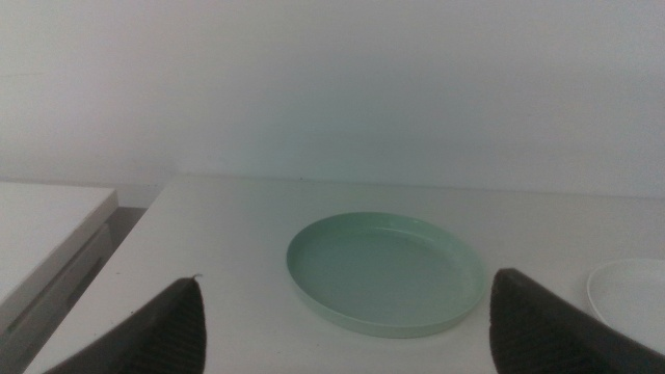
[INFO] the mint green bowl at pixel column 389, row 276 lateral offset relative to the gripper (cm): 5.2 to the right
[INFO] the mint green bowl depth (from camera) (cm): 46.1
